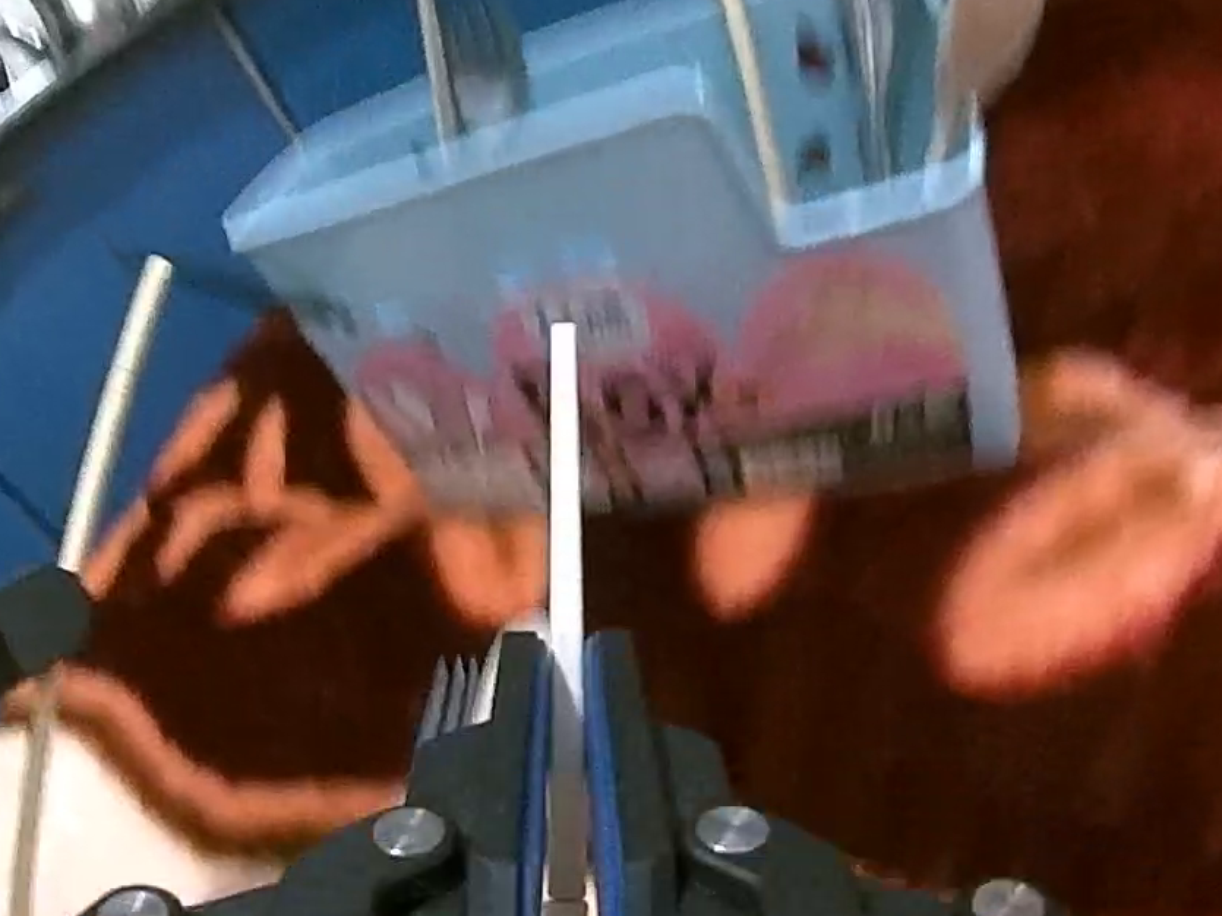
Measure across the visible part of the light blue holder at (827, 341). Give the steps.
Physical size ≈ 13.4 cm
Opposite edges: (571, 21), (667, 501)
Size in pixels = √((667 - 571)² + (501 - 21)²) = 490 px
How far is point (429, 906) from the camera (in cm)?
7.3
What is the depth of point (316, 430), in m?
0.375
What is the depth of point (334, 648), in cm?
25.8
